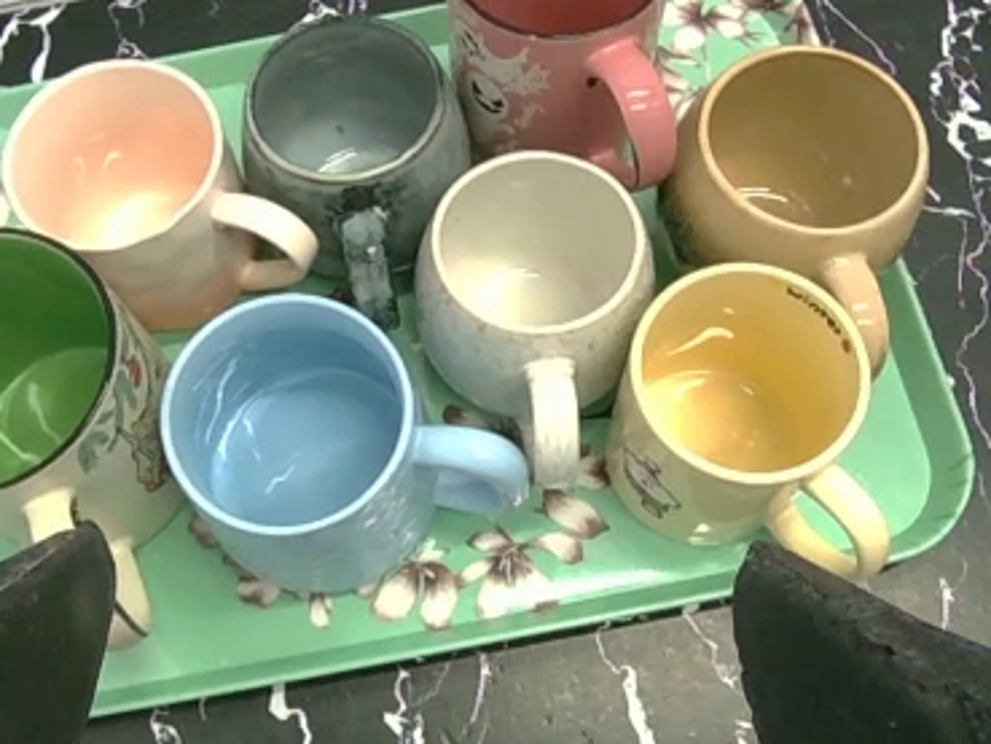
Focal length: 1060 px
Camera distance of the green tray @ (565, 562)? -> 435 mm
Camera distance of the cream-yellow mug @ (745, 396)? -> 429 mm
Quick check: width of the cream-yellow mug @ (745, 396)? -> 77 mm
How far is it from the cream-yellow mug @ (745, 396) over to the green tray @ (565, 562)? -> 100 mm
